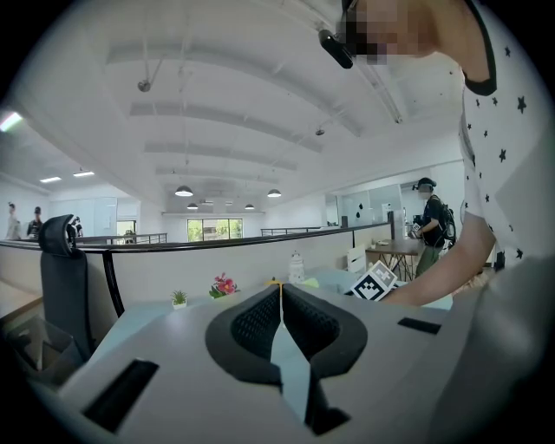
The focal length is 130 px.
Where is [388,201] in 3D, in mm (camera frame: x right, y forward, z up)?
(3941, 3850, 633)

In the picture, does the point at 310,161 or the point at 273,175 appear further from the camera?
the point at 273,175

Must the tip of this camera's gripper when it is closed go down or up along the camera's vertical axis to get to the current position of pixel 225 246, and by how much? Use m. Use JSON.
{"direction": "down", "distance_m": 0.084}

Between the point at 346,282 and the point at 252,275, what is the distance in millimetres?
521

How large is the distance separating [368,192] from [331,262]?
4.81 metres

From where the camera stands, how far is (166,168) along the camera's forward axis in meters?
3.62

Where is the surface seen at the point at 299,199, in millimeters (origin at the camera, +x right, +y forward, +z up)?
(927, 5516, 833)

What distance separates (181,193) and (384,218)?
21.641 feet

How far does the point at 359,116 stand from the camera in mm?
2383

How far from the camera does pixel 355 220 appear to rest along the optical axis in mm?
4889

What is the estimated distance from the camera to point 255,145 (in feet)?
12.22

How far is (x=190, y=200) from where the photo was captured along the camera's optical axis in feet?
17.85

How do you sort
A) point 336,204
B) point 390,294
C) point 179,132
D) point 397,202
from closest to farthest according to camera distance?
point 390,294
point 179,132
point 397,202
point 336,204

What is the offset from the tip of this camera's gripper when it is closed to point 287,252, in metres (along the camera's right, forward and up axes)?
(0.051, 0.691, -0.157)

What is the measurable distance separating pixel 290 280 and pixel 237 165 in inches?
188.09

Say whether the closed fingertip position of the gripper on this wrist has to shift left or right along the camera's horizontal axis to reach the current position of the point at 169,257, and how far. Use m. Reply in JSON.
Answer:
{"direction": "left", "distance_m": 0.496}

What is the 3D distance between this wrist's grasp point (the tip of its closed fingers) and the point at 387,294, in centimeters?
27.5

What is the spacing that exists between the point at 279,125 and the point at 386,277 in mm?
3811

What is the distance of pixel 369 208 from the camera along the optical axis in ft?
14.56

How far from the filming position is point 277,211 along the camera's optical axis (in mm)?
6305

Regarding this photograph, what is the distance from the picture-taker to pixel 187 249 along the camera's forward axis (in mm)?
525

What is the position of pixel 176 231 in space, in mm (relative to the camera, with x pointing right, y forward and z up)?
(-4548, 4987, -572)

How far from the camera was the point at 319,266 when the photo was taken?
0.94 metres

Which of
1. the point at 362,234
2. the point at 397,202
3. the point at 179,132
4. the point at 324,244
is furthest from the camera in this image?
the point at 397,202

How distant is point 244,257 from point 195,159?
4.44 m

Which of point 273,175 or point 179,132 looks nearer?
point 179,132

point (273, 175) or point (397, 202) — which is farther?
point (273, 175)
